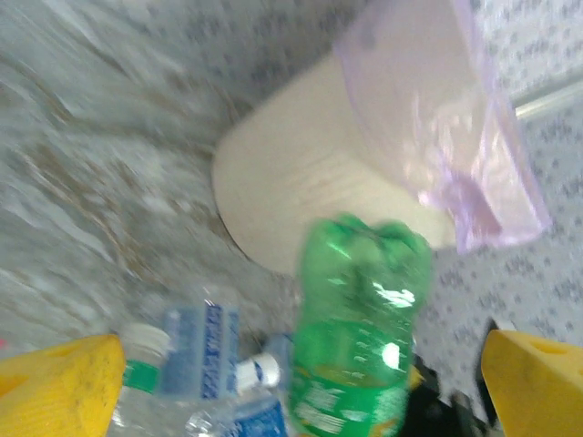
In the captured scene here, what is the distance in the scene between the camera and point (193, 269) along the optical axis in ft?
1.236

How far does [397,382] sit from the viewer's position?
0.166m

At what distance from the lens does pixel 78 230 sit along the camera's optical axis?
298mm

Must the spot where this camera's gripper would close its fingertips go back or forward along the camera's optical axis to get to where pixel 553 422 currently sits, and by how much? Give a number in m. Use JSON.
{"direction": "back", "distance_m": 0.025}

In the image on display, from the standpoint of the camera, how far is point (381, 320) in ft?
0.532

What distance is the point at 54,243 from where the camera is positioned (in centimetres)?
28.1

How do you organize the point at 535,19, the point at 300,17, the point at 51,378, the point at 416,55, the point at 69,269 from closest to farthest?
1. the point at 51,378
2. the point at 416,55
3. the point at 69,269
4. the point at 300,17
5. the point at 535,19

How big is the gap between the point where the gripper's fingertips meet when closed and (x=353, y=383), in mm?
81

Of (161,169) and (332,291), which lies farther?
(161,169)

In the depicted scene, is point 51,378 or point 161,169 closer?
point 51,378

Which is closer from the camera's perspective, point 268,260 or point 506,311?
point 268,260

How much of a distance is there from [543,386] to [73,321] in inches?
12.06

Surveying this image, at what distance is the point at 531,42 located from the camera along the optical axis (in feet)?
1.820

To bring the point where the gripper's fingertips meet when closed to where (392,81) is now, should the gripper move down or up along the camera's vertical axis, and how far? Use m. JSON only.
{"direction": "up", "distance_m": 0.135}

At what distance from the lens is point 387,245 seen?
6.43 inches

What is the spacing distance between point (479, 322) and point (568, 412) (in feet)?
2.326

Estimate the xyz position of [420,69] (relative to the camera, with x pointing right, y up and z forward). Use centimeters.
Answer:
(8.7, 10.5, 24.9)

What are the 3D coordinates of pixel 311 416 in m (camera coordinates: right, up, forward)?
(0.008, -0.093, 0.168)

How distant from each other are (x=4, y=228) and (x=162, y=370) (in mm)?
159

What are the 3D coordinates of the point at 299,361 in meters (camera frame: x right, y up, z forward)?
(0.002, -0.070, 0.175)

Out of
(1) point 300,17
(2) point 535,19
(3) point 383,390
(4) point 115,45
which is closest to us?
(3) point 383,390

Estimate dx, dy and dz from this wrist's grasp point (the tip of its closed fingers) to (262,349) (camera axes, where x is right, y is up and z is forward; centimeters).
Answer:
(-4.0, -11.7, 32.3)

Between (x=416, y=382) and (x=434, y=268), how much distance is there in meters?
0.577

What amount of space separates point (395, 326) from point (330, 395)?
0.044 meters

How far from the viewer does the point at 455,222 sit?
298mm

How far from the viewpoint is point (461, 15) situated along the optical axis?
24.6 centimetres

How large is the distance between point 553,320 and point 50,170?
0.758 meters
